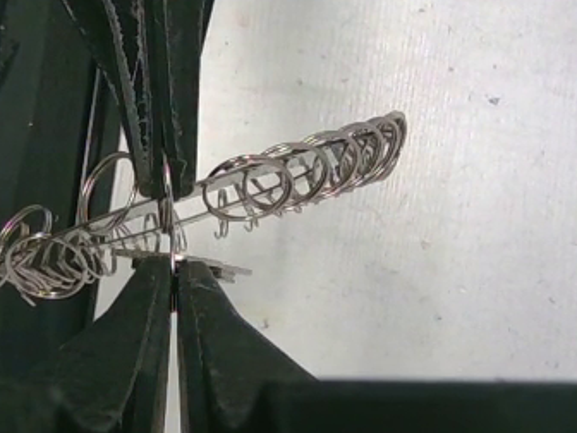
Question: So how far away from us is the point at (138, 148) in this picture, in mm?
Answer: That's 145mm.

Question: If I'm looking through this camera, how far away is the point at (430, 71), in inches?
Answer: It's 16.4in away.

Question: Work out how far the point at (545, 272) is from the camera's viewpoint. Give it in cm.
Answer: It's roughly 41.8cm from the lens.

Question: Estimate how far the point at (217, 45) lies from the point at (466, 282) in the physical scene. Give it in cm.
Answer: About 20.7cm, straight-line.

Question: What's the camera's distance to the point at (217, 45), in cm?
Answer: It's 41.8cm away.

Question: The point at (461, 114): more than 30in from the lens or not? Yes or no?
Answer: No

